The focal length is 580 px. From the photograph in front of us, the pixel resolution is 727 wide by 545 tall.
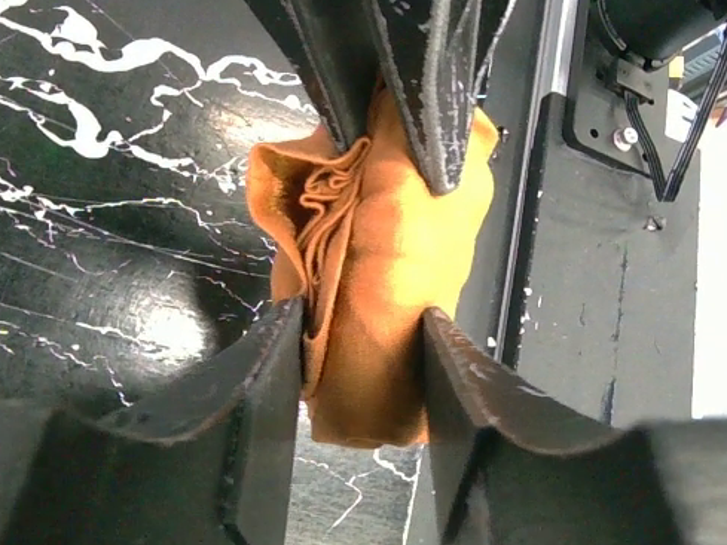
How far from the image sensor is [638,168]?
1.120ft

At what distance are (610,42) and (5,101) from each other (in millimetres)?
323

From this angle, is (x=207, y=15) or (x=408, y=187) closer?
(x=408, y=187)

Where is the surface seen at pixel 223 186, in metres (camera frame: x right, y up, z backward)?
(-0.063, 0.039, -0.259)

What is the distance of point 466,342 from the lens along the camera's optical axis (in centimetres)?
11.9

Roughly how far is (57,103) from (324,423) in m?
0.189

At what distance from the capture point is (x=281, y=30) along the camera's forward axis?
0.114m

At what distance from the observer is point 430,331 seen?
5.05 inches

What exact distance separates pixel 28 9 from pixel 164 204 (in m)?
0.101

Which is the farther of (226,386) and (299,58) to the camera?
(299,58)

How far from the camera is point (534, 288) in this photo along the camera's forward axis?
0.308 m

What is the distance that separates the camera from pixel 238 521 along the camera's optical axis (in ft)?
0.255

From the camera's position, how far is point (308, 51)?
0.117 m

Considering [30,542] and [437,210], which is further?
[437,210]

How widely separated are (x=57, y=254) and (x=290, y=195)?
0.130 m

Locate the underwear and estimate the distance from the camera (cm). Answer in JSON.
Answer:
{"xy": [370, 235], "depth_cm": 13.6}

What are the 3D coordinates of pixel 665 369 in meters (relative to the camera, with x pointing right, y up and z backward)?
(0.171, -0.055, -0.327)

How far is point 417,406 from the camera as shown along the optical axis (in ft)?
0.451
